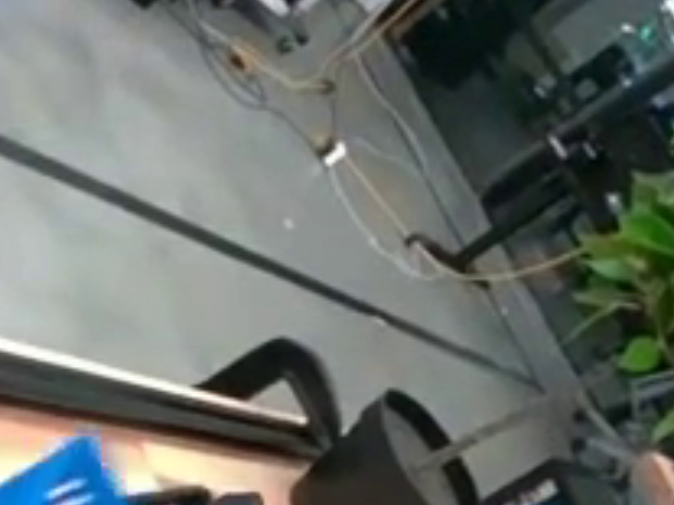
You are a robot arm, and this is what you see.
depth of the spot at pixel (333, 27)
508.5 centimeters
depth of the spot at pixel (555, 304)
511.8 centimeters
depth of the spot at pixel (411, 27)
521.5 centimeters
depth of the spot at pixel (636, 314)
67.8 centimeters
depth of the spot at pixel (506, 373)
468.9 centimeters
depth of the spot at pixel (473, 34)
507.0 centimeters
